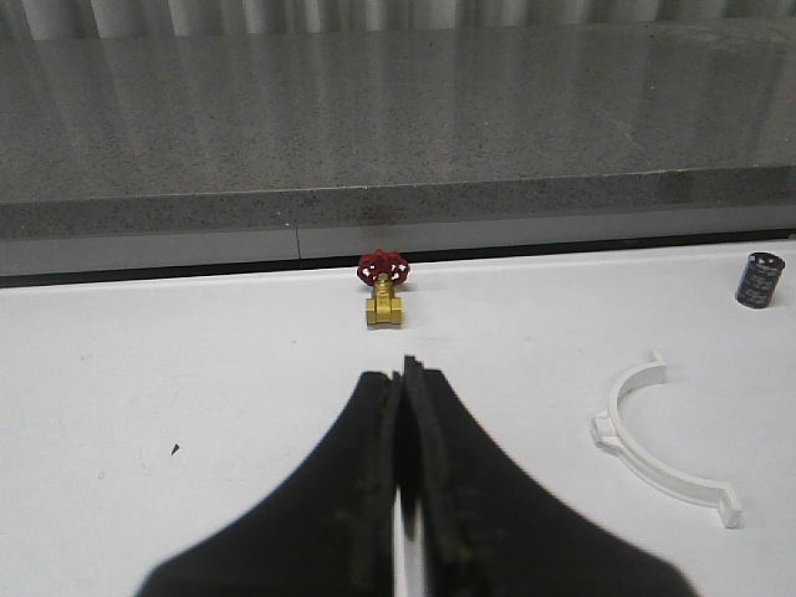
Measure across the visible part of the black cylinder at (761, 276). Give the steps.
True size ≈ 5.1 cm
Opposite edges: (751, 306), (769, 254)
Size in pixels = √((769 − 751)² + (306 − 254)²) = 55 px
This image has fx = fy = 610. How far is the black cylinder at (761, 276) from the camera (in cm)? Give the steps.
Depth = focal length × true size ÷ size in pixels = 610 × 5.1 ÷ 55 = 56.6 cm
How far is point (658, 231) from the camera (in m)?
0.657
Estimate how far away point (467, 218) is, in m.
0.623
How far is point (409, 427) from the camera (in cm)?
11.1
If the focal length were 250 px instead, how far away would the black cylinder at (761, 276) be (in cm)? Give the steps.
Depth = focal length × true size ÷ size in pixels = 250 × 5.1 ÷ 55 = 23.2 cm
